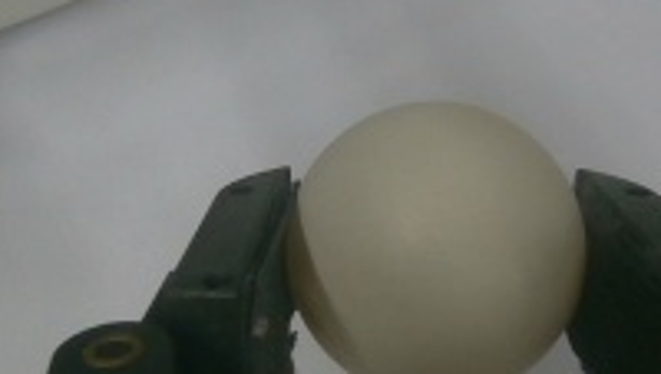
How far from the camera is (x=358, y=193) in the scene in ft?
0.253

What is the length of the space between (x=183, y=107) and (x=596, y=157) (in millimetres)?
139

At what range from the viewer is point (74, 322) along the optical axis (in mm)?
216

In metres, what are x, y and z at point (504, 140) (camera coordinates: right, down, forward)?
(0.019, -0.005, 0.080)

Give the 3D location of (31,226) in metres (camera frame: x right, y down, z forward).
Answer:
(-0.091, 0.012, 0.223)

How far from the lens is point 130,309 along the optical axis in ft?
0.714

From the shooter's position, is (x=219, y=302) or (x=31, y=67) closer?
(x=219, y=302)

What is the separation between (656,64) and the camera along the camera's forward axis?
9.86 inches

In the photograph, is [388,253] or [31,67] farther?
[31,67]

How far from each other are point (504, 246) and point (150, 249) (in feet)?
0.548

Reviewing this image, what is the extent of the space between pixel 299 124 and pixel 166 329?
6.92 inches

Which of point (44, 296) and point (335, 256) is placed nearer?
point (335, 256)

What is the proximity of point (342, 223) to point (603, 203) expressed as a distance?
3.0 centimetres

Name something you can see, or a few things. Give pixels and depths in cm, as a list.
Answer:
- ball (437,253): 7.3 cm

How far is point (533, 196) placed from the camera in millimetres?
77

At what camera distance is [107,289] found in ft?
0.718

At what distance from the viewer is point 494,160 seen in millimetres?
77

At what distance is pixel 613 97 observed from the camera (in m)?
0.246
